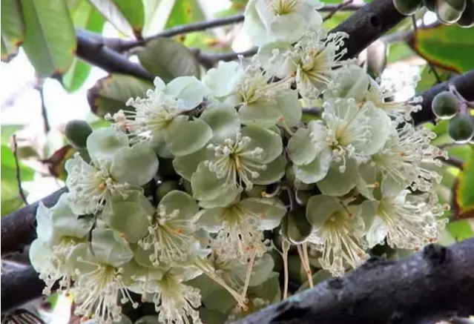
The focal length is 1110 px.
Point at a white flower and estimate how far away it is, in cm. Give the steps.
Position in the image: (403, 219)
Edges: (363, 216), (443, 222)
Size in the image = sqrt((443 - 363)**2 + (222 - 216)**2) = 80 px
Real size ~ 4.2 cm
Depth = focal length * real size / size in the image = 1110 * 4.2 / 80 = 58.3 cm
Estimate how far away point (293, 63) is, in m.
0.568
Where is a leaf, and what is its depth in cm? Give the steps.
Position in the image: (115, 93)
Edges: (89, 103), (149, 82)
Size in the image = sqrt((149 - 89)**2 + (103 - 82)**2) = 64 px
Real size ~ 3.8 cm
Depth = focal length * real size / size in the image = 1110 * 3.8 / 64 = 65.9 cm
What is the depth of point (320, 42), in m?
0.575
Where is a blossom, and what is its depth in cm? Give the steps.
Position in the image: (167, 116)
Edges: (106, 118), (204, 100)
Size in the image = sqrt((204 - 106)**2 + (118 - 100)**2) = 100 px
Real size ~ 5.0 cm
Depth = focal length * real size / size in the image = 1110 * 5.0 / 100 = 55.5 cm
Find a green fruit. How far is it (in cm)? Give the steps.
Position in the image: (296, 226)
Edges: (294, 210), (297, 243)
Size in the image = sqrt((297 - 294)**2 + (243 - 210)**2) = 33 px
Real size ~ 1.7 cm
Depth = focal length * real size / size in the image = 1110 * 1.7 / 33 = 57.2 cm
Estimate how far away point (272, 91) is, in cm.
55.6
